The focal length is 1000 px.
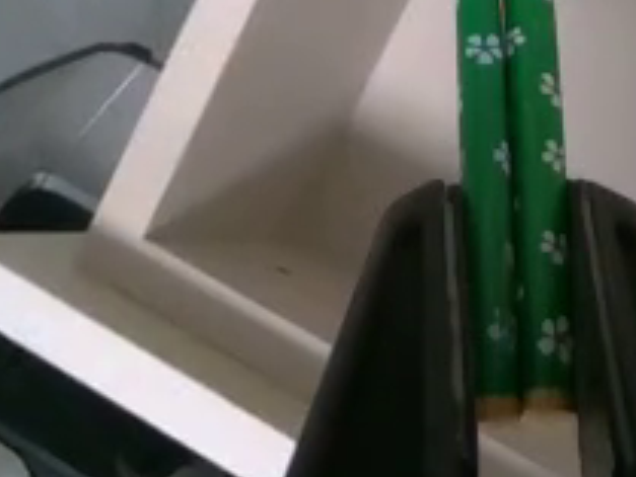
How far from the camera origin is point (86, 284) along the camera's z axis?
12.41 inches

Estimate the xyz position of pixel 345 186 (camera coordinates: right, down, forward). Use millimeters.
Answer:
(13, -23, 435)

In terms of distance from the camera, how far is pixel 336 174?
0.44 m

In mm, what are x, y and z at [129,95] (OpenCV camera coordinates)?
(-119, -92, 661)

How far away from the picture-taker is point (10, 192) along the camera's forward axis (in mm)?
666

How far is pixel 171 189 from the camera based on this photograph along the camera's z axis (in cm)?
31.7

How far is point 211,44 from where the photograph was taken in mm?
294

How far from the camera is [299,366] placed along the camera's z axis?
30.9 centimetres

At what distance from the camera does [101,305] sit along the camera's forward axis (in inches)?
11.99

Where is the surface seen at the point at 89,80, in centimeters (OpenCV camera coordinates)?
(-14.2, -10.1, 65.4)

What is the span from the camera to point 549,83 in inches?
5.30

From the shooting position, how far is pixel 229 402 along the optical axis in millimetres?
279
